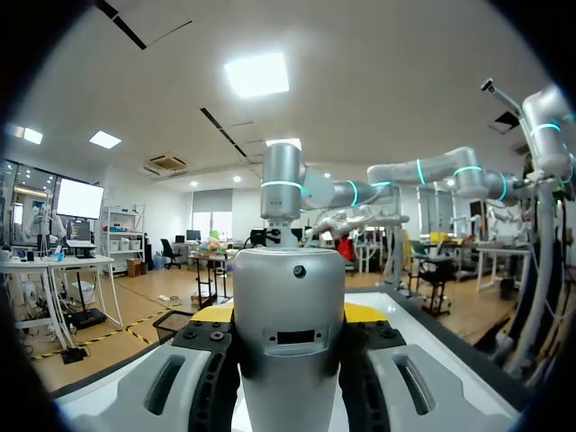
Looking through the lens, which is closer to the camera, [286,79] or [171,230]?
[286,79]

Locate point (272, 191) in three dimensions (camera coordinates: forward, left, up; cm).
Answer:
(42.2, 4.5, 7.1)

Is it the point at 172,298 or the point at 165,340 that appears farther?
the point at 172,298

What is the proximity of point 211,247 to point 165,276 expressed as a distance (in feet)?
8.016

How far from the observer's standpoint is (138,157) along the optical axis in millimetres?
2824

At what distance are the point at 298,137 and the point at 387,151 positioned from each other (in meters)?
1.832

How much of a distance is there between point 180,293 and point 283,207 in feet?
10.186

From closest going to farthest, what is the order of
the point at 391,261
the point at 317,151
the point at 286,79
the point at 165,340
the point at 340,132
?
the point at 165,340 < the point at 286,79 < the point at 391,261 < the point at 340,132 < the point at 317,151

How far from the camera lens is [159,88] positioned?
53.30 inches

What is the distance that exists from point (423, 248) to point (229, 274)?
13.892ft

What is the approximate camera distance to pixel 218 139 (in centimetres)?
286.7

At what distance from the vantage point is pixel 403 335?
0.335 metres

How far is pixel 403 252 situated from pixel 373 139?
2026 millimetres

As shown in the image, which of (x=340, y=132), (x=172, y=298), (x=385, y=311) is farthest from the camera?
(x=340, y=132)

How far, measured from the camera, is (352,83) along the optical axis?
164.5cm

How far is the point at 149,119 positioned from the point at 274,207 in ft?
9.327

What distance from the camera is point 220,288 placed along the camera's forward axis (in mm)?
3067

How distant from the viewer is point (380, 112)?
7.035 ft

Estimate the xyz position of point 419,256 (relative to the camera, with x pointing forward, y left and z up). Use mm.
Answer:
(2036, -1642, -441)

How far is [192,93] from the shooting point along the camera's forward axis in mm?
1616

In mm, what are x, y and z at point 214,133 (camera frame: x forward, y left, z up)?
(2666, 1261, 1446)

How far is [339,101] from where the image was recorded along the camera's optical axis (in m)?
2.009
